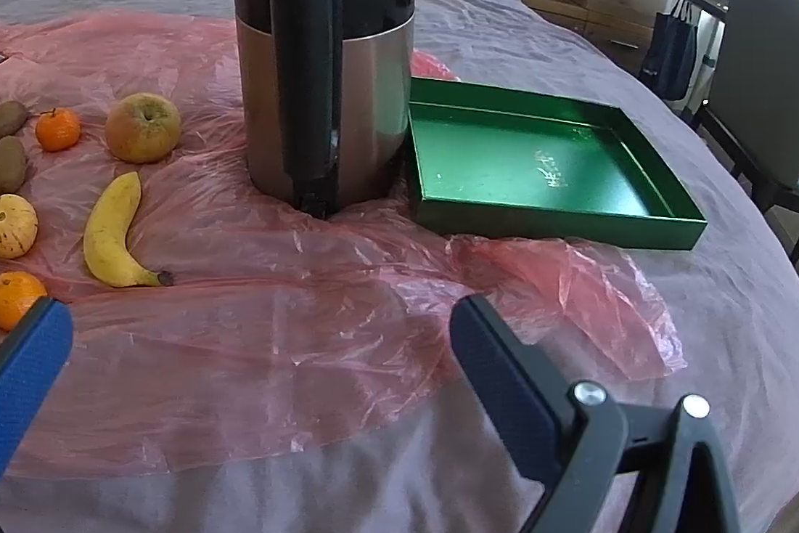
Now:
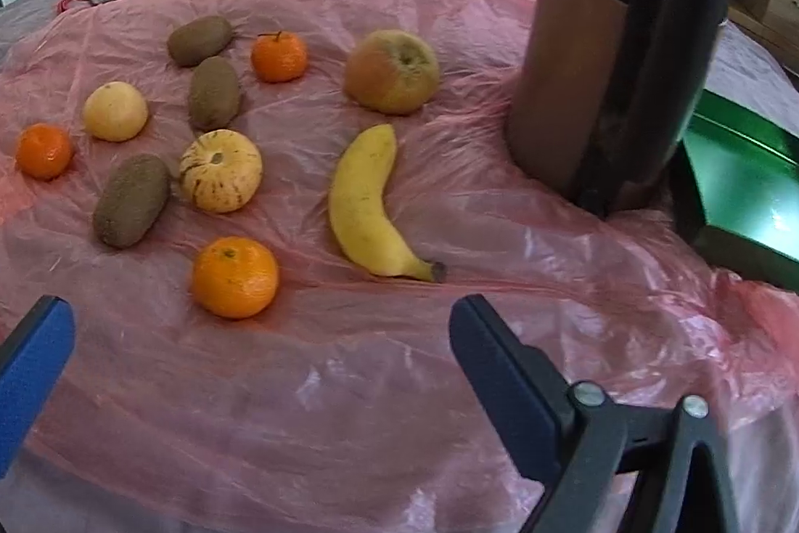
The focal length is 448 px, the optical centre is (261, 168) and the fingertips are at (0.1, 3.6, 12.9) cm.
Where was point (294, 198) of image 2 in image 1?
[62, 240]
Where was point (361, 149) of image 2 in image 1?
[107, 195]
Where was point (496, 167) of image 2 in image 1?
[227, 191]
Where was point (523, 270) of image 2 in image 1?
[236, 267]
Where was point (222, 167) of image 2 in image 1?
[4, 222]
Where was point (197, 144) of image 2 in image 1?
out of view
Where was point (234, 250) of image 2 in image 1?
[9, 279]
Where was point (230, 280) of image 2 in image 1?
[6, 301]
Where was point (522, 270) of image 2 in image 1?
[236, 267]
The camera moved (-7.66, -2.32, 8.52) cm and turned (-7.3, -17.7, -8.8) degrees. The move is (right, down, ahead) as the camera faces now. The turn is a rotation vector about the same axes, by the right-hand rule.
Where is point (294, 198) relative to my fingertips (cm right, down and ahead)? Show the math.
Match in image 1: (62, 240)
Lens distortion: too large to triangulate
Depth by eye ≈ 28.5 cm
Right of the camera = (x − centre x) × depth / focal length = (294 − 261) × 28.5 / 448 = 2.1 cm
Down from the camera = (y − centre y) × depth / focal length = (198 − 168) × 28.5 / 448 = 1.9 cm
Offset = (right, down, depth) − fingertips = (2.1, 1.9, 28.5) − (0.1, 3.6, 12.9) = (2.0, -1.7, 15.6) cm
Between the fingers? no
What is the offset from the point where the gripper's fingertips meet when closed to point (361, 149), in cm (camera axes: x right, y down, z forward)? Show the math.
Match in image 1: (107, 195)
Lens distortion: too large to triangulate
Depth by eye ≈ 28.3 cm
Right of the camera ≈ 6.5 cm
Down from the camera ≈ -1.2 cm
Offset = (right, down, depth) − fingertips = (6.5, -1.2, 28.3) − (0.1, 3.6, 12.9) = (6.4, -4.8, 15.4) cm
Between the fingers? no
